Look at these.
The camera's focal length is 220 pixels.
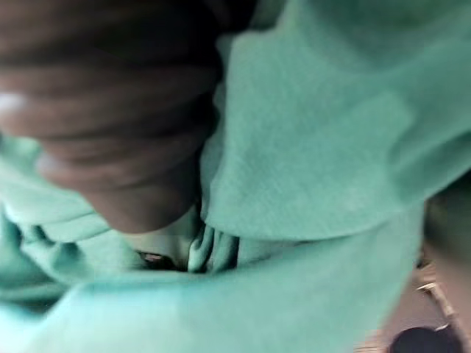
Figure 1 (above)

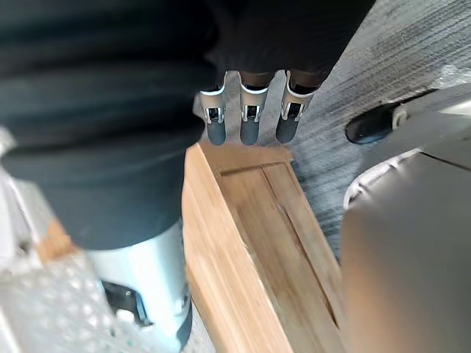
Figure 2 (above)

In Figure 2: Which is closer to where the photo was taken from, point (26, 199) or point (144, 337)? Point (144, 337)
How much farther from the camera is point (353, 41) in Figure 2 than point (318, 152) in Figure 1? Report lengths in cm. 45.4 centimetres
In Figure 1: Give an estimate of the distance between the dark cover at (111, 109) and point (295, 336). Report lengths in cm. ~9.6 centimetres
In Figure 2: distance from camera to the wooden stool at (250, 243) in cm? ~24.5 centimetres
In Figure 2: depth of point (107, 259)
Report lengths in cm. ~7.5 centimetres
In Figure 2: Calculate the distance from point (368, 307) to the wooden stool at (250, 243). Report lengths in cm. ~12.9 centimetres
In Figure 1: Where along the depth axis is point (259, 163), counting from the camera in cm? ~7.3 centimetres
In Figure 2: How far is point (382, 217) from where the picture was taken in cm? ~15.3 centimetres
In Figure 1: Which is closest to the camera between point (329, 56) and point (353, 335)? Point (329, 56)
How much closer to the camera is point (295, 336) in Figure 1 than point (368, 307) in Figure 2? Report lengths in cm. 4.8 centimetres
